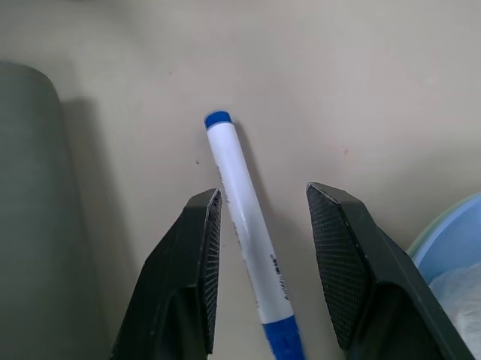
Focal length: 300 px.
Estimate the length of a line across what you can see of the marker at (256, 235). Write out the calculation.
Real span ≈ 1.2 cm
Endpoints: (240, 241), (267, 233)
Apparent span = √((267 − 240)² + (241 − 233)²) = 28 px
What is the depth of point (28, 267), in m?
0.098
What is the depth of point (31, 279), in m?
0.096
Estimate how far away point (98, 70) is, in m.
0.152
